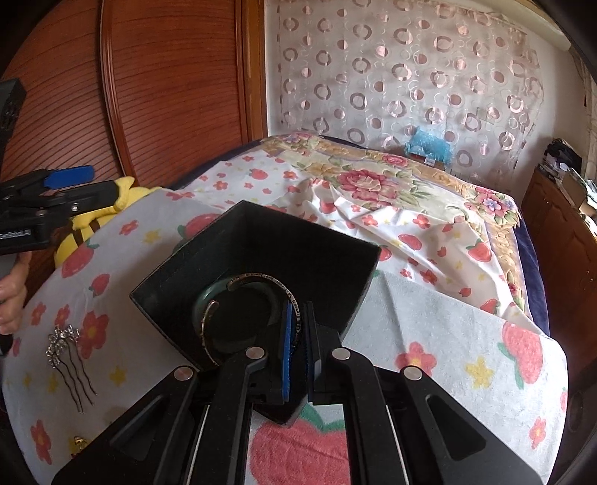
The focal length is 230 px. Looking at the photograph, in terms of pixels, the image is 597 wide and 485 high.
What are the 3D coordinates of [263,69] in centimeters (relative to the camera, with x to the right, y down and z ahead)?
(-31.4, -167.8, 162.2)

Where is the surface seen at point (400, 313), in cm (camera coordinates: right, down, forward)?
(8.8, 5.3, 17.8)

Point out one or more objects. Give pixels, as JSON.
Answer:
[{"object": "silver cuff bangle", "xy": [258, 284]}, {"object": "black box", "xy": [347, 299]}, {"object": "green jade bangle", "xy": [200, 304]}]

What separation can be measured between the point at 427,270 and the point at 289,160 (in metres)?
0.770

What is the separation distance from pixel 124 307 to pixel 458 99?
2064 millimetres

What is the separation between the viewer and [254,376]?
7.0 cm

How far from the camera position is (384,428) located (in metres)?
0.043

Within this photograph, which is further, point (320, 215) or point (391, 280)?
point (320, 215)

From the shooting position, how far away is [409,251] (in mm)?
600

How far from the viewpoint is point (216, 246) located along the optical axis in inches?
7.33

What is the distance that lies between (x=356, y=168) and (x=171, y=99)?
0.896 metres

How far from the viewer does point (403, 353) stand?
15.2 centimetres

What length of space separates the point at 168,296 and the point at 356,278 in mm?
144

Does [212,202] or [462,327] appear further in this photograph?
[212,202]

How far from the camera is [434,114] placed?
4.322ft

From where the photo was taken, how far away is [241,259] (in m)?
0.215

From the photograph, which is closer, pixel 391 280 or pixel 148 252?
pixel 391 280

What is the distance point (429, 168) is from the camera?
101.1cm
